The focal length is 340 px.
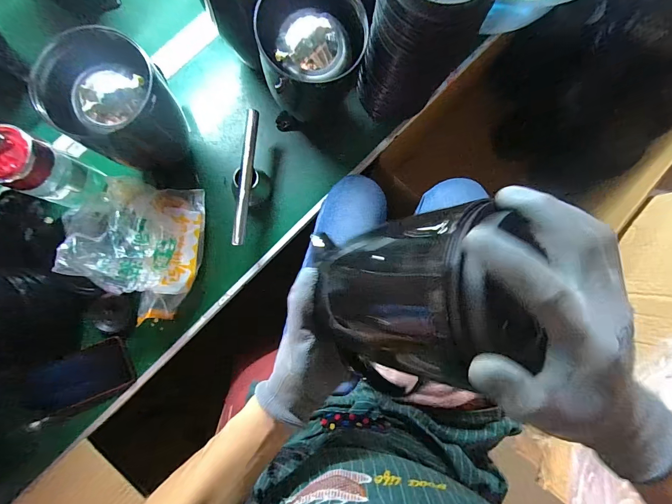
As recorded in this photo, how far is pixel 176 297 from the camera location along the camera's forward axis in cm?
51.3

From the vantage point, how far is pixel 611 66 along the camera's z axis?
74.2cm

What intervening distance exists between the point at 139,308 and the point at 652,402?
56.2cm

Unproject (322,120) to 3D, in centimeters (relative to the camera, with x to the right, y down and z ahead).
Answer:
(-2.3, -22.3, 58.1)

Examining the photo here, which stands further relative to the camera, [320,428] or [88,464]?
[88,464]

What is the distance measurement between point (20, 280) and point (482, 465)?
0.67 m

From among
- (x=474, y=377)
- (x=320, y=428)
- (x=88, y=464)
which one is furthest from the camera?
(x=88, y=464)

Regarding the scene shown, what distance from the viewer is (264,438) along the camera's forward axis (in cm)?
31.8

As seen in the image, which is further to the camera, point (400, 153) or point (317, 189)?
point (400, 153)

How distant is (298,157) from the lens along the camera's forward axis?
0.59 metres

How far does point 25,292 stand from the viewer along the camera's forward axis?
471 millimetres

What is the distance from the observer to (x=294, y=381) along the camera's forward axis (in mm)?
312

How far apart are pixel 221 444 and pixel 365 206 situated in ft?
1.09

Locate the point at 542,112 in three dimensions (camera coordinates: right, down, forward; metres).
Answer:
(0.529, -0.358, 0.882)

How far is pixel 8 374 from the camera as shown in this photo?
1.585 ft

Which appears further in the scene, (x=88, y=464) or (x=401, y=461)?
(x=88, y=464)

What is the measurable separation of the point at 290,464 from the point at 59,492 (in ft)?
1.11

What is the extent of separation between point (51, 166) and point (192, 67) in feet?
0.92

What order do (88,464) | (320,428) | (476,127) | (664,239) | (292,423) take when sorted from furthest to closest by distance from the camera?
(476,127)
(664,239)
(88,464)
(320,428)
(292,423)

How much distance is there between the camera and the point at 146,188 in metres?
0.51

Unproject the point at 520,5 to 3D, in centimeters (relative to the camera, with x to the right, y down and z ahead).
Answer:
(26.9, -35.9, 50.0)

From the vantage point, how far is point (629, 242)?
638mm

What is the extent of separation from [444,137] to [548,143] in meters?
0.27
